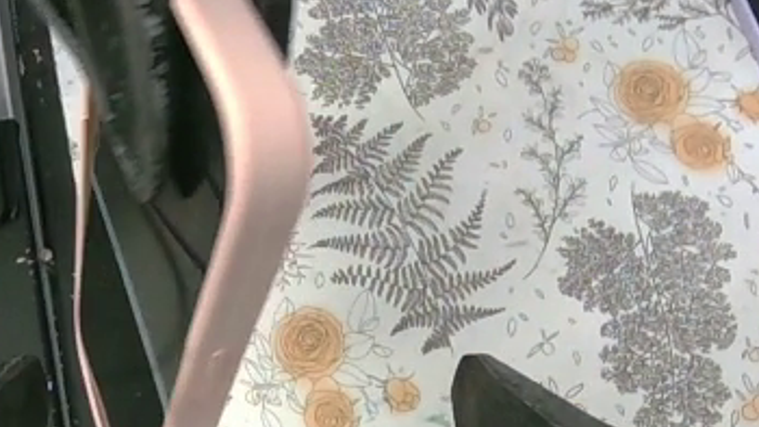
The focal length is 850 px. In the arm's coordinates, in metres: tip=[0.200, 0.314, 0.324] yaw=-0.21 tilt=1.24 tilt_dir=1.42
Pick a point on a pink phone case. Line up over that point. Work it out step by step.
Pink phone case: pixel (261, 113)
Spot straight below the gripper: (243, 379)
Gap right in the picture ≈ 0.010 m
Gap up in the picture ≈ 0.025 m
Picture right, in the arm's axes = (cos(yaw), sin(yaw)) = (cos(-0.21), sin(-0.21)) = (0.978, -0.208)
Picture up, in the arm's axes = (-sin(yaw), cos(yaw)) = (0.208, 0.978)
Move = gap right · picture right + gap up · picture up = 0.010 · (0.978, -0.208) + 0.025 · (0.208, 0.978) = (0.015, 0.022) m
Target = tip + move = (0.200, 0.314) + (0.015, 0.022) = (0.215, 0.336) m
Distance to move = √(0.015² + 0.022²) = 0.027 m
Lined up before the move (within 0.02 m)? 0.027 ≥ 0.02, so no
